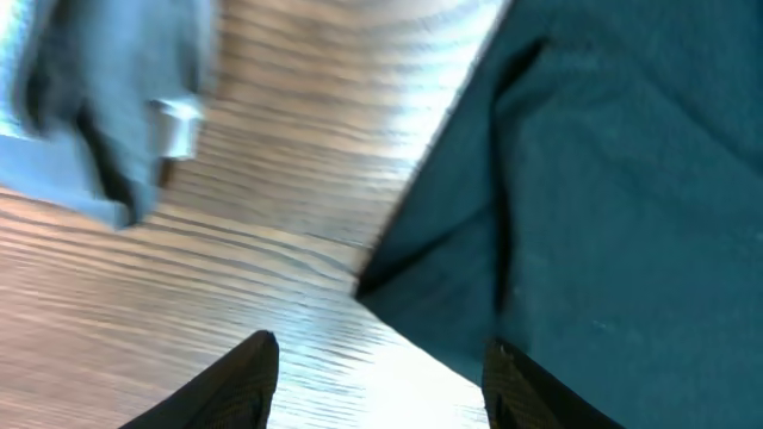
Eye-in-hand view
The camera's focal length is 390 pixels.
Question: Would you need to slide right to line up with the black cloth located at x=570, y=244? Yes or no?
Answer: Yes.

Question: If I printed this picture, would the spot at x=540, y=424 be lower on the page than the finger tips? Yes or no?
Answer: Yes.

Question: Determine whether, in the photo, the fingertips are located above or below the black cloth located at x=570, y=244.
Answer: Below.

